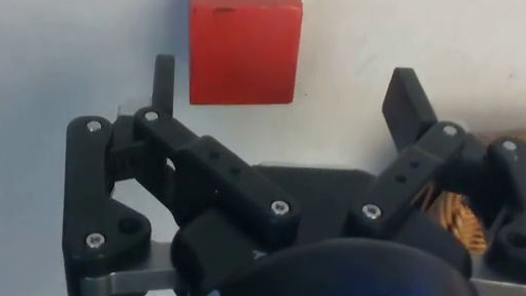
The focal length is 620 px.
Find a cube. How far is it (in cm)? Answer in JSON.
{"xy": [244, 35], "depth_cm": 27.7}
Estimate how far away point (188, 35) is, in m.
0.327
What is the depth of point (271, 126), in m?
0.362
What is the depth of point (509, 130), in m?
0.370
